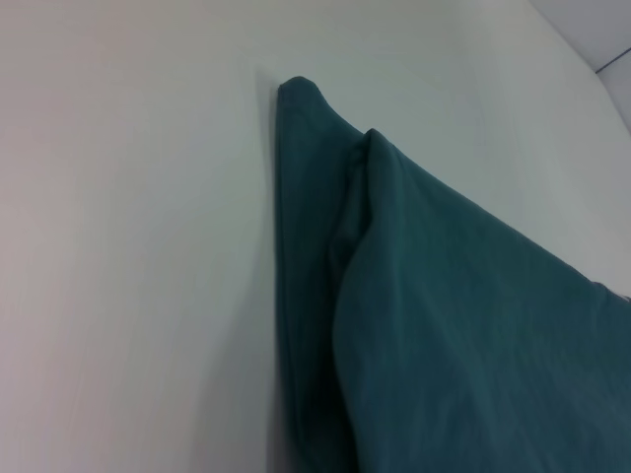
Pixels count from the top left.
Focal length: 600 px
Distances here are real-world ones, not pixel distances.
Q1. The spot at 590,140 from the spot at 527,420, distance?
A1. About 60.0 cm.

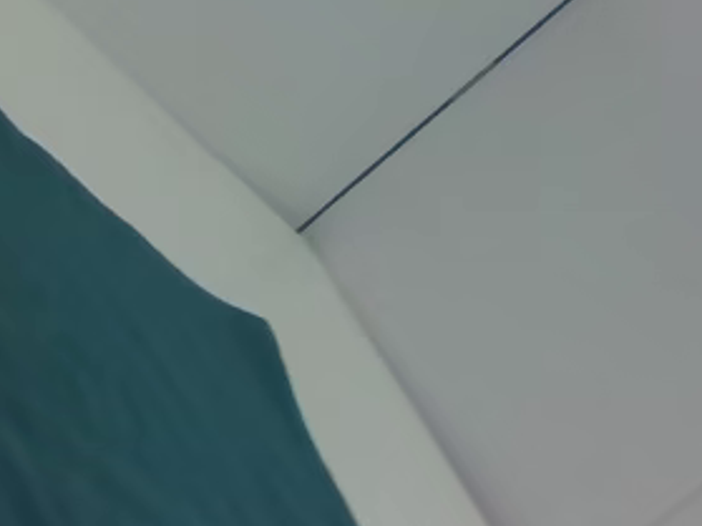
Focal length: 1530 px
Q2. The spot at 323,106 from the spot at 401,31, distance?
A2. About 8.2 cm.

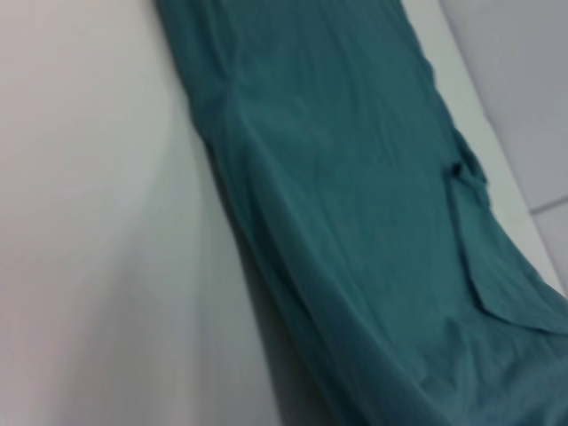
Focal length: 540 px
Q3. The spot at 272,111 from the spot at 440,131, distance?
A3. About 33.6 cm.

